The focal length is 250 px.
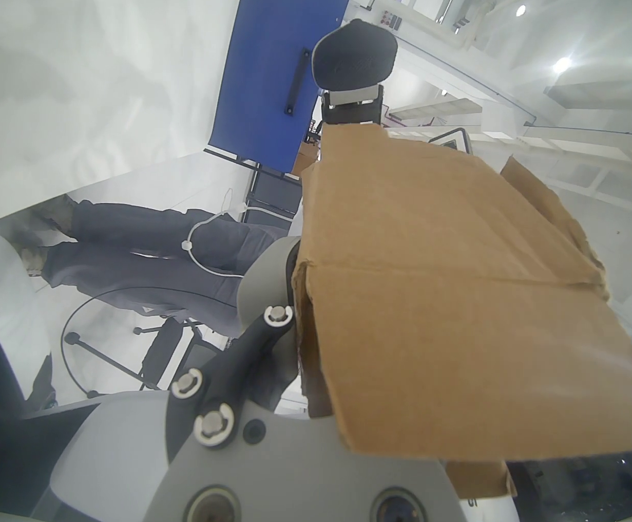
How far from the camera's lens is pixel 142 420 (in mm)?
333

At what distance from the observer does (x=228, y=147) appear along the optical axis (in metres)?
0.58

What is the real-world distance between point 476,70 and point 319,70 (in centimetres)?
682.3

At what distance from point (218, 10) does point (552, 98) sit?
23.546ft

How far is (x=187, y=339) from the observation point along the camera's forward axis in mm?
1949

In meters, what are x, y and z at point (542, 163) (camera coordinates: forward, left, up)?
(4.949, -4.738, 2.032)

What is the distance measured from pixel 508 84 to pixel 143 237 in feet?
23.52

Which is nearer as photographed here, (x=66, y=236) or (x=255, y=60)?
(x=255, y=60)

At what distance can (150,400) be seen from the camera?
377 millimetres

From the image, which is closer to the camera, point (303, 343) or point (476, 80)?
point (303, 343)

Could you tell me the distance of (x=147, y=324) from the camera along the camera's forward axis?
2023mm

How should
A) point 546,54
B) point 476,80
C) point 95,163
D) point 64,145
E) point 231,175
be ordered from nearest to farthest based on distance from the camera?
1. point 64,145
2. point 95,163
3. point 231,175
4. point 546,54
5. point 476,80

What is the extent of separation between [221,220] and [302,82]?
0.54m

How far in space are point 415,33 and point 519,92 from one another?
261.1cm

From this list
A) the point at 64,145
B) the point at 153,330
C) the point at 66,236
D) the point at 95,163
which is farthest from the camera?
the point at 153,330

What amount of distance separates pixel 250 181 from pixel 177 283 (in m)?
3.91

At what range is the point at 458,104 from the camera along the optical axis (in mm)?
5812

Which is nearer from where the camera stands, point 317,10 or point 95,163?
point 95,163

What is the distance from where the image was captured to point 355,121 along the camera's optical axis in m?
0.20

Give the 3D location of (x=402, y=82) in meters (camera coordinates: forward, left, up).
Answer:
(6.124, -2.194, 4.519)

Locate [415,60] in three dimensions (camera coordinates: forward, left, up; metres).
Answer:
(4.780, -1.993, 4.024)

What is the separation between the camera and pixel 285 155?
25.09 inches

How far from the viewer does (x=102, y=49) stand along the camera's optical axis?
19.5cm
